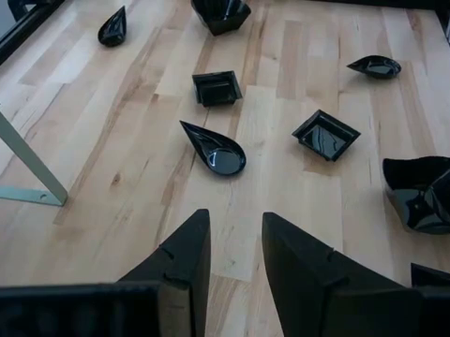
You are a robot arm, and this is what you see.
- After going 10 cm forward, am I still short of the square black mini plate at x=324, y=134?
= Yes
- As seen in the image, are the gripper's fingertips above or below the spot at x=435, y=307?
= Above
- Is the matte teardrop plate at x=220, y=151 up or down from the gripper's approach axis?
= down
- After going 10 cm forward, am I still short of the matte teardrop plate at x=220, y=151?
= Yes
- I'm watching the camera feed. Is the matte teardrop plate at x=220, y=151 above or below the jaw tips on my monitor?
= Above
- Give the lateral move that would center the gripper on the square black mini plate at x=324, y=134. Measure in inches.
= 5.1 to the right
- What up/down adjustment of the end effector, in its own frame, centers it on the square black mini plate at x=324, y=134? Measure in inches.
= 1.2 down
